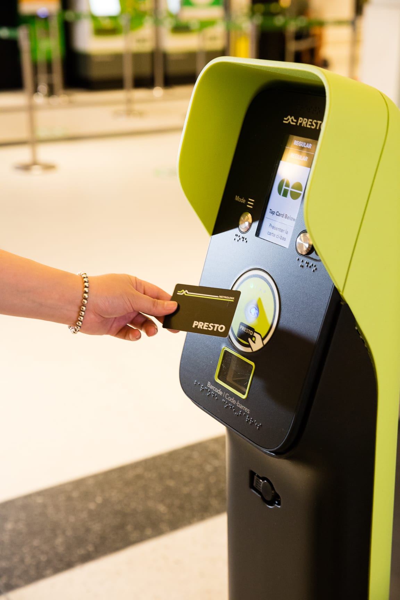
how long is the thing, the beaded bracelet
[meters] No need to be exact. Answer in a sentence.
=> I'd say 0.07 m.
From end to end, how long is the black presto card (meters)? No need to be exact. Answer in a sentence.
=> It comes to about 0.08 m.
